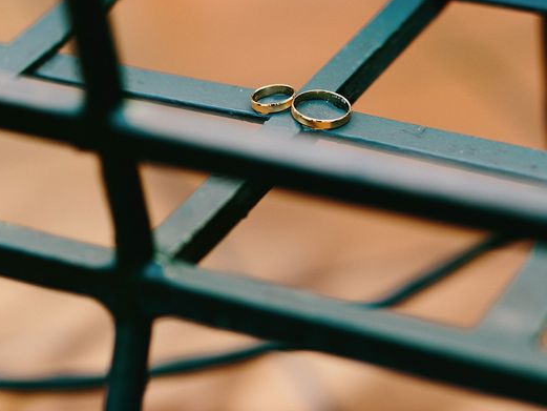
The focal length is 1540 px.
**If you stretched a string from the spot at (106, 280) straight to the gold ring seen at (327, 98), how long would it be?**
4.6 in

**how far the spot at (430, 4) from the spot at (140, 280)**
7.9 in

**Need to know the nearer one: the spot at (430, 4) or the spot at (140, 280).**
The spot at (140, 280)

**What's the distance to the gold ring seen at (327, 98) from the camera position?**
22.4 in

